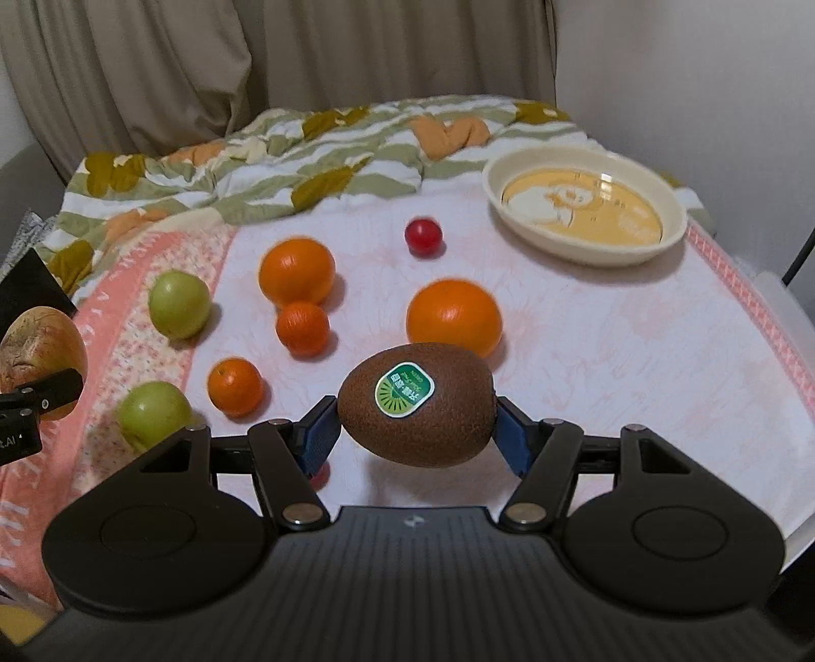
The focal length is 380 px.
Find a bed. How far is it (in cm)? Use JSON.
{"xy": [635, 365], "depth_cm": 21.9}
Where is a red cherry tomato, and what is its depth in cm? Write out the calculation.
Pixel: (423, 235)
Edges: (405, 240), (443, 236)
Size in the image = √((443 − 405)² + (240 − 236)²) = 38 px
Physical size ≈ 3.1 cm
Distance from the camera = focal length × physical size / size in the image = 380 × 3.1 / 38 = 31.0 cm
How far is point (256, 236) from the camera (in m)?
0.363
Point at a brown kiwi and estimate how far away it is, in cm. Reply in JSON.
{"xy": [418, 408], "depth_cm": 11.6}
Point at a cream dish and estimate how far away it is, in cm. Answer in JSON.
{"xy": [586, 250], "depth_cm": 25.5}
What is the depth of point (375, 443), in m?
0.121
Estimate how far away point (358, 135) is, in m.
0.993
